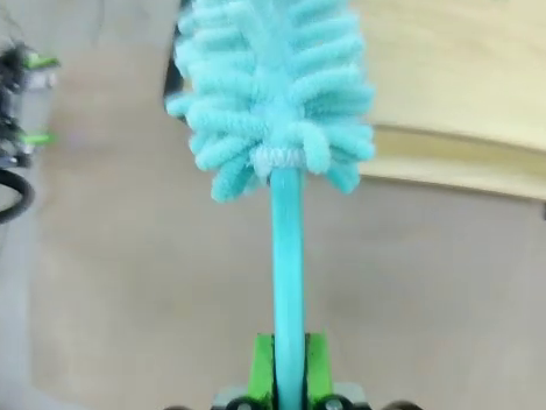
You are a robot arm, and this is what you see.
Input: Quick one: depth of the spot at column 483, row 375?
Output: Approximately 48.8 cm.
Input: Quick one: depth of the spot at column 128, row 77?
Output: Approximately 64.9 cm.
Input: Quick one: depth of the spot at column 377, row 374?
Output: Approximately 52.6 cm.
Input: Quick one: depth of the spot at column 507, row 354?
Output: Approximately 48.2 cm.
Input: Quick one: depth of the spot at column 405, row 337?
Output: Approximately 52.0 cm.
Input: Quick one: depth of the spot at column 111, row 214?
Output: Approximately 64.2 cm.
